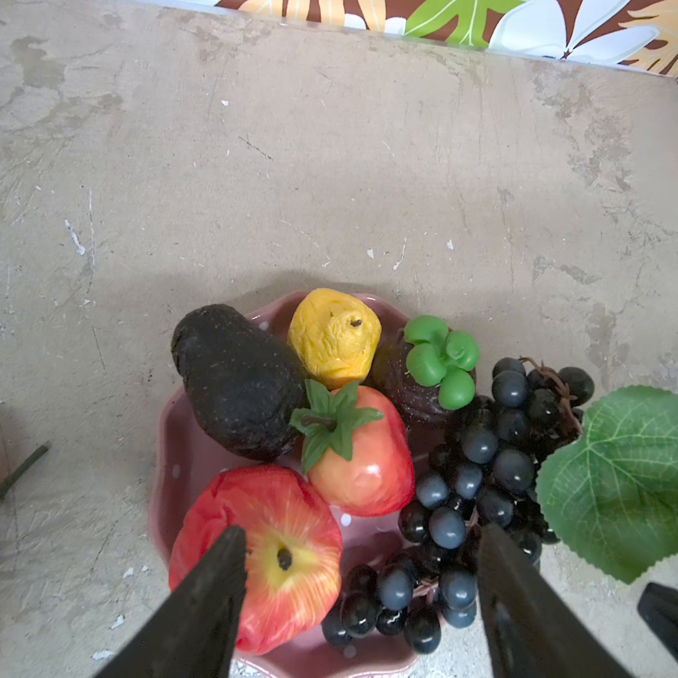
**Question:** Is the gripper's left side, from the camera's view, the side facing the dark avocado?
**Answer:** yes

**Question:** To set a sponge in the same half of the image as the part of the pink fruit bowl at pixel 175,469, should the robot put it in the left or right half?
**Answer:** left

